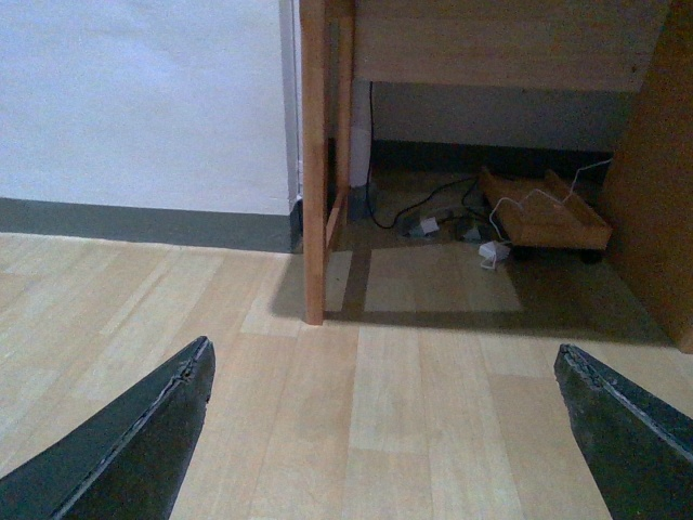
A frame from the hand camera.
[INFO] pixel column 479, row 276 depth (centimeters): 107
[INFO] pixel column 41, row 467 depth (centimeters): 6
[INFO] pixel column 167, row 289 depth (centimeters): 100
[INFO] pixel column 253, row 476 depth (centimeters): 61
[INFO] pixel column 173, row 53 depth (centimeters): 101
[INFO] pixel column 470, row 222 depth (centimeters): 133
